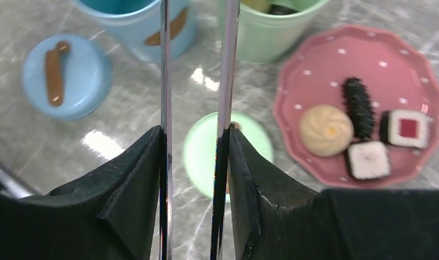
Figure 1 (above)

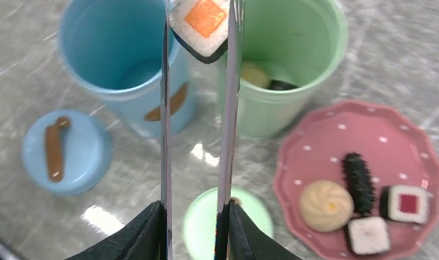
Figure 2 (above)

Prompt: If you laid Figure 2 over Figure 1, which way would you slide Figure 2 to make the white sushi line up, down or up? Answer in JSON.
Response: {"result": "up"}

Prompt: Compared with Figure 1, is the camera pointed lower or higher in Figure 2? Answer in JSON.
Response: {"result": "higher"}

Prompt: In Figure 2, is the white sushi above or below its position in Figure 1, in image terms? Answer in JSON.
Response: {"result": "below"}

